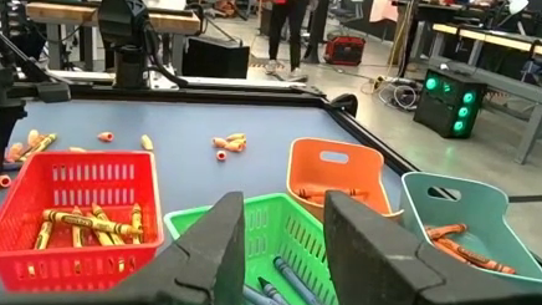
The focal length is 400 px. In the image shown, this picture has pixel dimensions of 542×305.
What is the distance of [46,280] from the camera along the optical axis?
9.98 inches

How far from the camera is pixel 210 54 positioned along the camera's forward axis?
2.276 m

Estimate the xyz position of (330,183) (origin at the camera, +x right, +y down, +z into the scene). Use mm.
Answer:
(70, 37, 490)

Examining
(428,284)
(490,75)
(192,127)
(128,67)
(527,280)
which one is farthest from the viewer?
(490,75)

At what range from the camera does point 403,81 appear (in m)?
4.629

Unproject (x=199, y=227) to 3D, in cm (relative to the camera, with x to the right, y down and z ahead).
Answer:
(-1.5, 1.5, 8.1)

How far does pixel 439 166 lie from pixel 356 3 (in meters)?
2.672

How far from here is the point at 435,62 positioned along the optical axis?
383.8 centimetres

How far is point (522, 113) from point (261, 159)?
4.158 metres

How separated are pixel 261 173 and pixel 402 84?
4.415 meters

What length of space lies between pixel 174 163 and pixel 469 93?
141.53 inches

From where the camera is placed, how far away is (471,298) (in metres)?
0.058

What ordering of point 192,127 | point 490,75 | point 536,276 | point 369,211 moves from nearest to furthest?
point 369,211, point 536,276, point 192,127, point 490,75

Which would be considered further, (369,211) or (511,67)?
(511,67)

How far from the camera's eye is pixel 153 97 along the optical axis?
71.9cm

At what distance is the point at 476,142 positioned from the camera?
377.5 cm

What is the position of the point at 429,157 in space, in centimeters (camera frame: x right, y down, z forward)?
(126.0, 3.9, 331.2)

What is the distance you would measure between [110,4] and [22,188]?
1.317 ft

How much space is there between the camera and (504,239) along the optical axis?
39.3 cm

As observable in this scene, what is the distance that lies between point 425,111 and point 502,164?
0.827 meters

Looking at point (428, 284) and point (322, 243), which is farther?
point (322, 243)

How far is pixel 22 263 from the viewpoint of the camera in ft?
0.786
